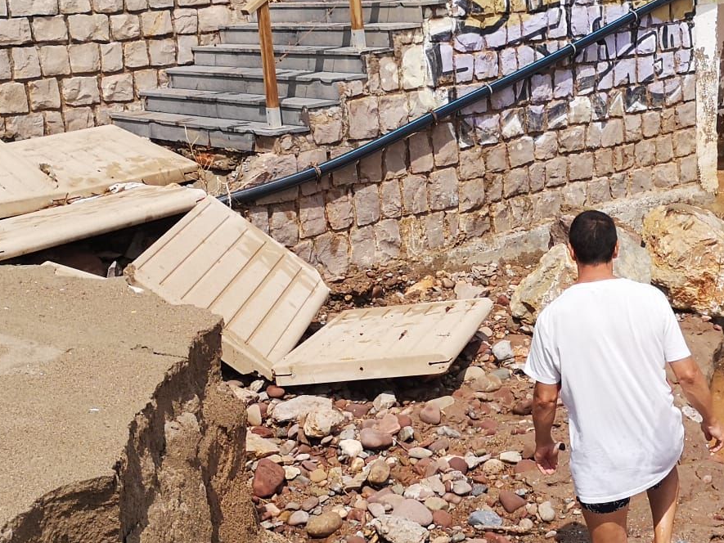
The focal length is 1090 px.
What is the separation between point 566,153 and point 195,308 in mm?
5506

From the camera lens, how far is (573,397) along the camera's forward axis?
3.98 m

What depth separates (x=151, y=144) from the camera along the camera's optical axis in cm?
804

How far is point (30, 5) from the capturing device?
8158mm

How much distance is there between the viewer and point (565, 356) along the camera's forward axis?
3.95 m

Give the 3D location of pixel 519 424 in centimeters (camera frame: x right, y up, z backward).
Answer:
(95, -91, -649)

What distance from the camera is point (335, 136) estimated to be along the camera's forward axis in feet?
26.7

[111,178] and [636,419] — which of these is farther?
[111,178]

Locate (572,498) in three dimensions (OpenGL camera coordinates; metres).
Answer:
(1.11, -1.20, -5.70)

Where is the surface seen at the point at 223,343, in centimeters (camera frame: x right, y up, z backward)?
(-79, -42, -655)

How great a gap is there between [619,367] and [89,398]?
6.09 feet

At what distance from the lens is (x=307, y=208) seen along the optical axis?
8132 millimetres

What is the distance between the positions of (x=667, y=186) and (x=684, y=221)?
2303 millimetres

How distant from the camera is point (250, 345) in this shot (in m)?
6.66

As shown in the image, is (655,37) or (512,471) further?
(655,37)

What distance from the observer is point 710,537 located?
535 centimetres

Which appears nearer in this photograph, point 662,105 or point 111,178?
point 111,178

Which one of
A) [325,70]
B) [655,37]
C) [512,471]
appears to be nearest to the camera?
[512,471]

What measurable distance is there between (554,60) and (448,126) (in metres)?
1.33

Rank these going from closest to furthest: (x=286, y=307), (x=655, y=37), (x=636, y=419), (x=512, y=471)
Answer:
(x=636, y=419), (x=512, y=471), (x=286, y=307), (x=655, y=37)

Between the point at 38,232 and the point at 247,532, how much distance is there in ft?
7.88

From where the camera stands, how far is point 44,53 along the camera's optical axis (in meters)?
8.29

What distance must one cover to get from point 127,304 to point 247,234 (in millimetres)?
2250
